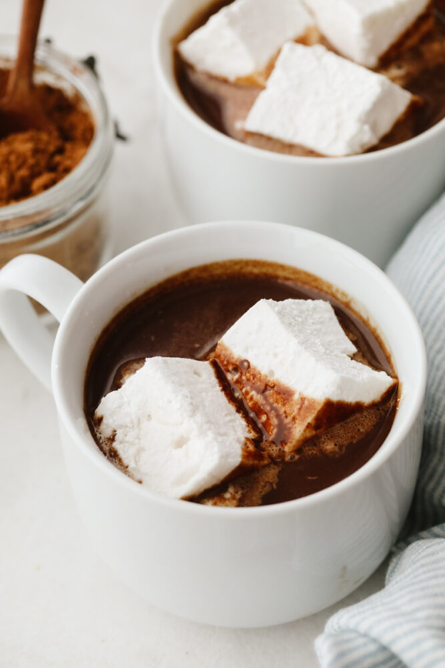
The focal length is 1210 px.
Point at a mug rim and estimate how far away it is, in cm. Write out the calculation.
Location: (259, 509)
Edge pixels: (51, 370), (425, 386)
Size in the image = sqrt((425 - 51)^2 + (386 - 370)^2) = 374 px
True size ≈ 9.1 cm
Depth = focal length * true size / size in the image = 1210 * 9.1 / 374 = 29.4 cm
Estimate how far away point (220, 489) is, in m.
0.299
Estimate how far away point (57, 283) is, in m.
0.318
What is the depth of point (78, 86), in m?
0.411
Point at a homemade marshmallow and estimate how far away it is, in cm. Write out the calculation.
Location: (296, 366)
Edge pixels: (228, 330), (368, 403)
Size in the image = sqrt((368 - 228)^2 + (403 - 330)^2) = 158 px
True size ≈ 4.1 cm
Depth = focal length * true size / size in the image = 1210 * 4.1 / 158 = 31.4 cm
